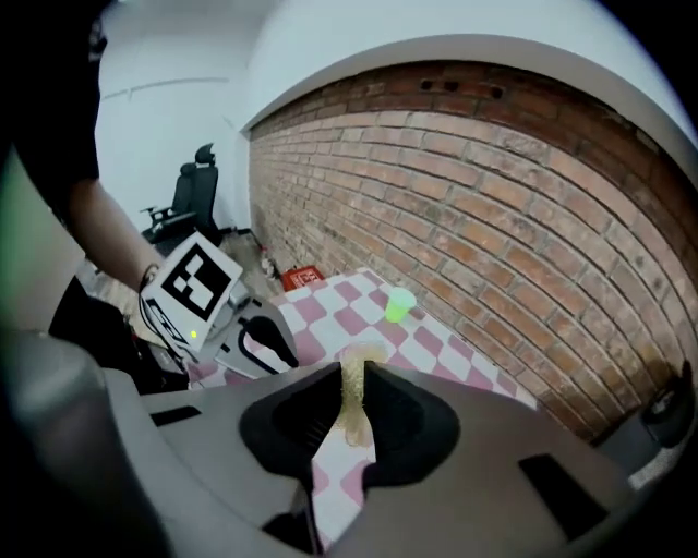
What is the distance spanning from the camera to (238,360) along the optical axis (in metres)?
0.156

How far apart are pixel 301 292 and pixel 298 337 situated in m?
0.152

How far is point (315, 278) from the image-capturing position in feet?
2.907

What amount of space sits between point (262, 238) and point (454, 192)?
6.559 ft

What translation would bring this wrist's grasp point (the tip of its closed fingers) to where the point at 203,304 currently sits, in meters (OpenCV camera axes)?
(-0.128, -0.032, 0.014)

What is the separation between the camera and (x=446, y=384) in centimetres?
6.6

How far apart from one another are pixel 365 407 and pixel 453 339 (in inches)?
17.64

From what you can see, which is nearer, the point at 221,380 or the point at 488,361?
the point at 221,380

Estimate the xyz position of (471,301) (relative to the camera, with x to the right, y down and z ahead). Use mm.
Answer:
(330, 53, 391)

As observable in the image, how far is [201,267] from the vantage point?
0.396 ft

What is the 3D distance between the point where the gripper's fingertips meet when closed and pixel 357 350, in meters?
0.016

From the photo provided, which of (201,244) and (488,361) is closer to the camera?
(201,244)

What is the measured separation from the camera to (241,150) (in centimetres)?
156.4

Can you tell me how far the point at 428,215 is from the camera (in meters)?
0.420

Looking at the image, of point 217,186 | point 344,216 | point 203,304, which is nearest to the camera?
point 203,304

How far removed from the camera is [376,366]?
0.327 ft

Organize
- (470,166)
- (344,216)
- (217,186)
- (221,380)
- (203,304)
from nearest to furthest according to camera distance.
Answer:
(203,304)
(221,380)
(470,166)
(344,216)
(217,186)

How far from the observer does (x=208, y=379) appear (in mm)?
234

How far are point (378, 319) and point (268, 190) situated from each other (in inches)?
59.23

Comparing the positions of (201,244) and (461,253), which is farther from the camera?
(461,253)

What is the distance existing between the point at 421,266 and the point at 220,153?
2631 millimetres

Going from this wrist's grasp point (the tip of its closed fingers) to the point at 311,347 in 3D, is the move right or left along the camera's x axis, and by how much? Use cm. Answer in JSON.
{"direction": "left", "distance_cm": 8.2}

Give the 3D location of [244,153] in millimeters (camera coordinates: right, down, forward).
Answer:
(-1388, -1688, 1603)

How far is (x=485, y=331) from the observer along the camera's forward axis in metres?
0.375

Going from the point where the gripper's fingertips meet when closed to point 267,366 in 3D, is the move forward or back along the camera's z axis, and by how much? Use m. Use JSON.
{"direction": "forward", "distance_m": 0.077}

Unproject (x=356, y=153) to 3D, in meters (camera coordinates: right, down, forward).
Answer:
(0.019, -0.488, 0.530)

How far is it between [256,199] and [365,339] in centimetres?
204.9
